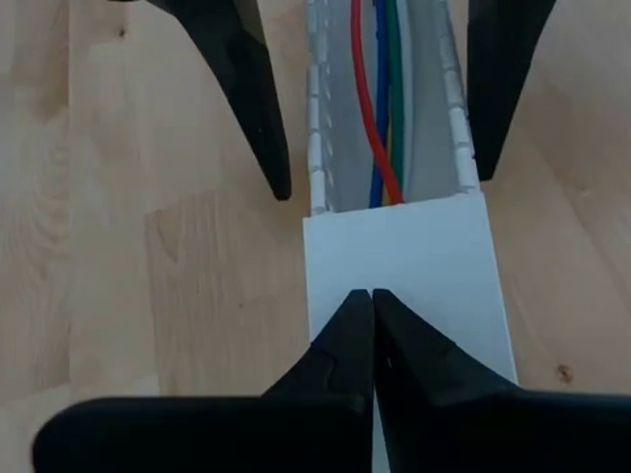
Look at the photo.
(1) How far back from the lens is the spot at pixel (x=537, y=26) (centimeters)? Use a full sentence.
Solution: Relative to the camera, the spot at pixel (x=537, y=26) sits at a depth of 10.5 cm.
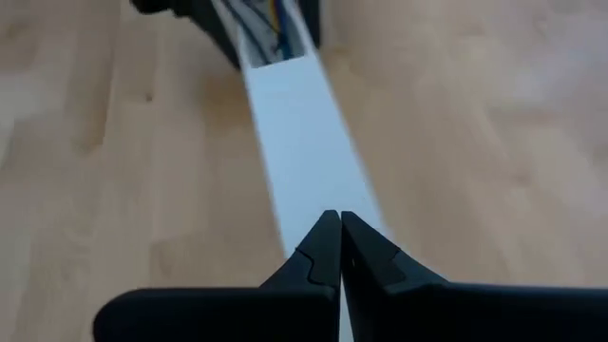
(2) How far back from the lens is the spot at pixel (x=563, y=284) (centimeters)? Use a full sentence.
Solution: Relative to the camera, the spot at pixel (x=563, y=284) sits at a depth of 15.3 cm.
